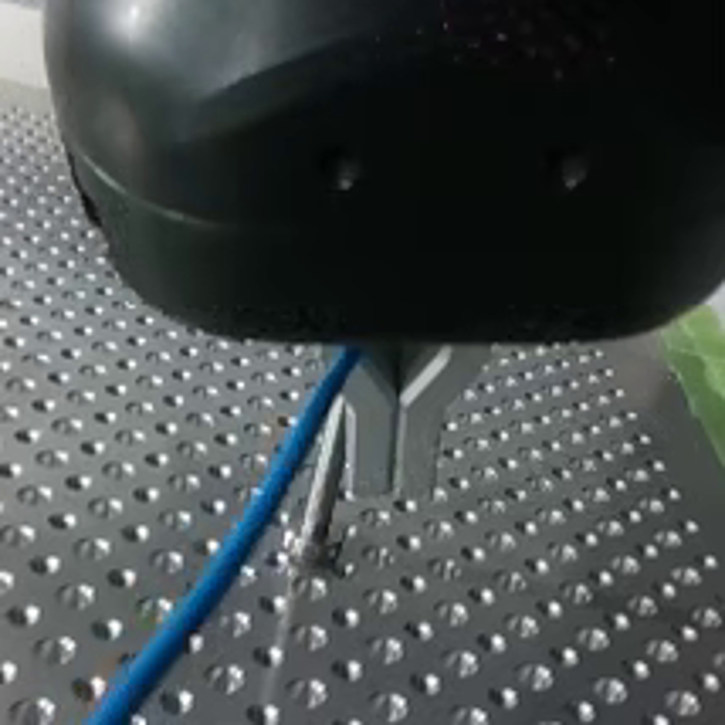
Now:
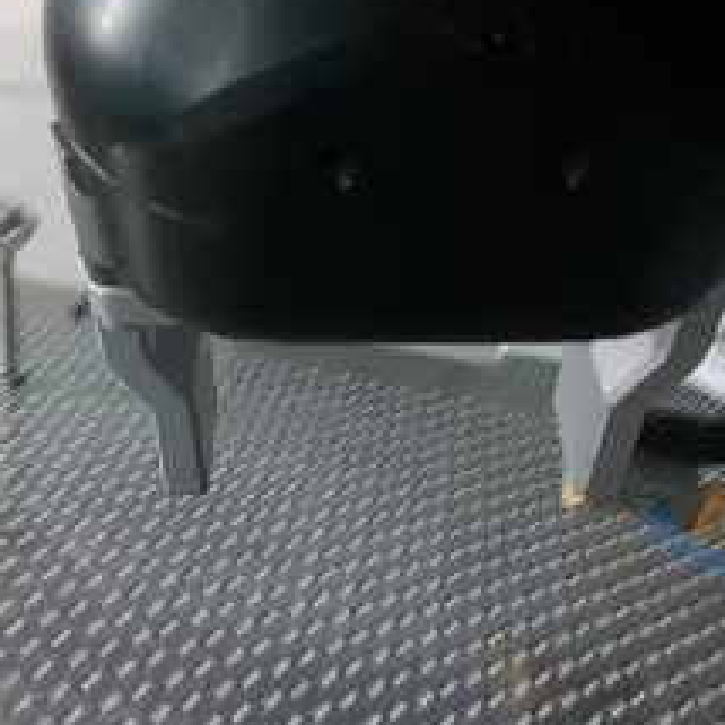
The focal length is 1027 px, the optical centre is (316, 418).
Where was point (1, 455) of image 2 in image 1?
out of view
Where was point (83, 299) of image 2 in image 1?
out of view
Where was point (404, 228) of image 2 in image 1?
on the gripper
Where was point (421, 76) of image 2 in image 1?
on the gripper
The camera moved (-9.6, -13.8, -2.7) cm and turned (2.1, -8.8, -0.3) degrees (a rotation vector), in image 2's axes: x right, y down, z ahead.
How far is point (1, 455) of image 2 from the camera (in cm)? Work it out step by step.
Match in image 1: out of view, so can't triangulate
Estimated depth ≈ 54.3 cm
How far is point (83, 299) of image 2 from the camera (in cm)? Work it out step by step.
Match in image 1: out of view, so can't triangulate
Estimated depth ≈ 73.6 cm
